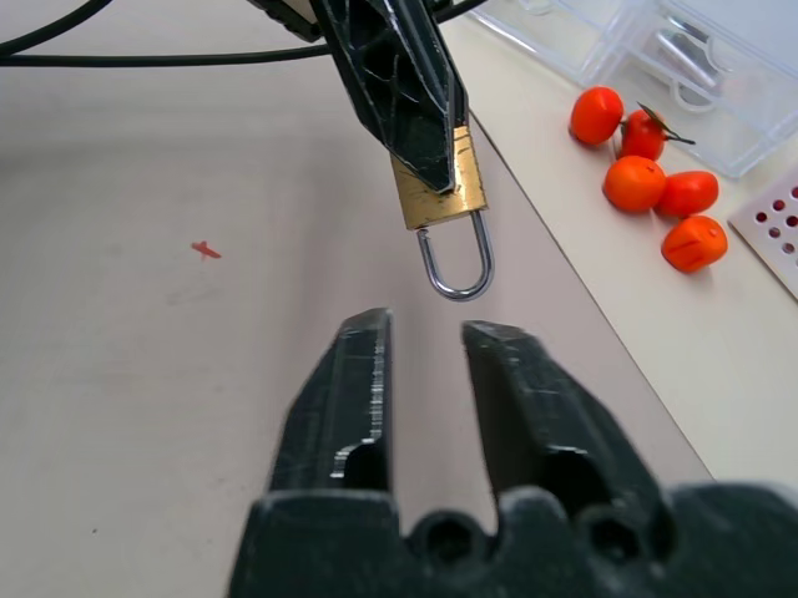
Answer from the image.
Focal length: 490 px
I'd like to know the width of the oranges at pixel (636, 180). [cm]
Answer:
4.0 cm
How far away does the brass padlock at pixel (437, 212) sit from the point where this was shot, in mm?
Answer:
130 mm
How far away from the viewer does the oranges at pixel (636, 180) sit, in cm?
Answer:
34.8 cm
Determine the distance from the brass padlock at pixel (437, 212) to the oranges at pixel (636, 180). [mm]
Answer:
278 mm
